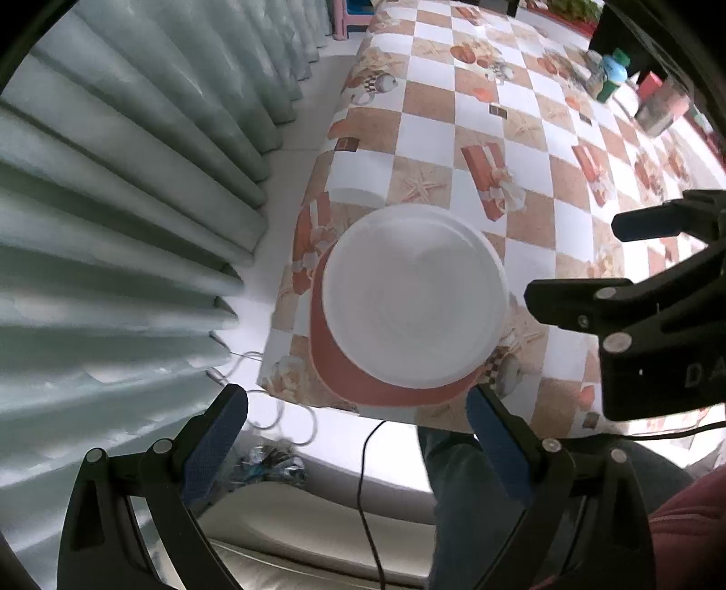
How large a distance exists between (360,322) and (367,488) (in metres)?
0.81

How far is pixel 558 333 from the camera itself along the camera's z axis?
0.763 ft

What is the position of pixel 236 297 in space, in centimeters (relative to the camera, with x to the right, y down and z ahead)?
(-42.2, -3.8, 90.5)

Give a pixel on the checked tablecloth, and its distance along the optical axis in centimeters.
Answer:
(536, 145), 25.0 centimeters

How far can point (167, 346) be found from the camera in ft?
2.02

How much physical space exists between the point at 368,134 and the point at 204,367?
2.511ft

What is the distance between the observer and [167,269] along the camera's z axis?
546 mm

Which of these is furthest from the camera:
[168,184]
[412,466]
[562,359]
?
[412,466]

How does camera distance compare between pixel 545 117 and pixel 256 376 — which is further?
pixel 256 376

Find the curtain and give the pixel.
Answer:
(114, 191)

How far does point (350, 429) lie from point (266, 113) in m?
1.07

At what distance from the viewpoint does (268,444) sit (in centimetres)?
82.8

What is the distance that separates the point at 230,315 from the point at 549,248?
0.89 metres

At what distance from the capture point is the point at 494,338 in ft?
0.58

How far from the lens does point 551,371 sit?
23.0 centimetres

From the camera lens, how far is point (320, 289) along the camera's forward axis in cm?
22.2

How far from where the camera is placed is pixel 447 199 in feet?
0.84

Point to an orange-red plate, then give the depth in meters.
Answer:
[338,363], 0.213 meters

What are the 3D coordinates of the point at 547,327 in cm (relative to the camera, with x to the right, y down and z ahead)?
(19.1, 1.9, 23.5)

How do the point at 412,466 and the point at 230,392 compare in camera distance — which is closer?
the point at 230,392
